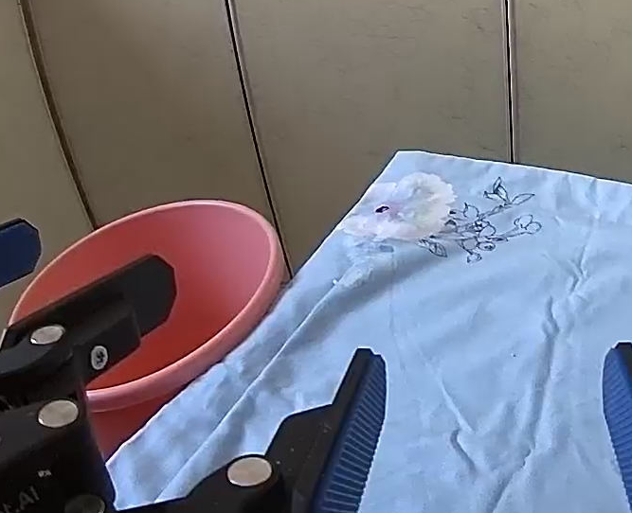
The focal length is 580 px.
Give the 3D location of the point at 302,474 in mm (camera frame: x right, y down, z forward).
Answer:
(-4, 34, 87)

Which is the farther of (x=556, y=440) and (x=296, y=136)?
(x=296, y=136)

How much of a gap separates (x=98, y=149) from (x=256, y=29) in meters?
0.380

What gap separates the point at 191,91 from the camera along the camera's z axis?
88.9 cm

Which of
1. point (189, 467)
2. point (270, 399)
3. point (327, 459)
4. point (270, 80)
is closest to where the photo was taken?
point (327, 459)

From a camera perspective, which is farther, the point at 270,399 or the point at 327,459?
the point at 270,399

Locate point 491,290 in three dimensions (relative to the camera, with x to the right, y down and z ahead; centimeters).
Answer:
(10.6, 2.1, 34.5)

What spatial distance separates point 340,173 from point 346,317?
59.0 centimetres

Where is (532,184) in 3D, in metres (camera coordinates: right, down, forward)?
(0.160, -0.054, 0.411)

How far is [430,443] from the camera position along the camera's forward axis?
0.888ft

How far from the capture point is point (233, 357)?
0.334 metres

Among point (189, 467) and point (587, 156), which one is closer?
point (189, 467)

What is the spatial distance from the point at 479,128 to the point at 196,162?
0.468 meters

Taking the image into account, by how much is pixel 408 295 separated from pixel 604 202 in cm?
15.9

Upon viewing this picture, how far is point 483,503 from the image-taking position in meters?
0.237

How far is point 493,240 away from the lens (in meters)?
0.383

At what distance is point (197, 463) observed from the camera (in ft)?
0.923

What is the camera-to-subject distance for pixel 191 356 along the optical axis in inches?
13.06

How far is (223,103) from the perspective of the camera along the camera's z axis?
2.919 ft

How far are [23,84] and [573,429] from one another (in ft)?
3.139

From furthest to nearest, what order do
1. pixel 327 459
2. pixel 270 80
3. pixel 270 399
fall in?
pixel 270 80
pixel 270 399
pixel 327 459

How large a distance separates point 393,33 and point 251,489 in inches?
30.60

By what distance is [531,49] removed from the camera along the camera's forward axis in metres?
0.738
